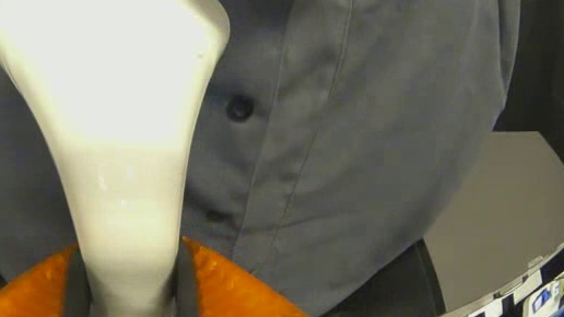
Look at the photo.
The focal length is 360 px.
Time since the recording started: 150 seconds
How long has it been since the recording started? It has been 150 seconds since the recording started.
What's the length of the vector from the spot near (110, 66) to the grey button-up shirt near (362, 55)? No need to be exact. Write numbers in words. One hundred sixty-one millimetres
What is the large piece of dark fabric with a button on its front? It is a button-up shirt.
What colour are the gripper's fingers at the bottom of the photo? bright orange
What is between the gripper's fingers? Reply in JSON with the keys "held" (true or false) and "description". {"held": true, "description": "a smooth, cream-white object that narrows towards the gripper"}
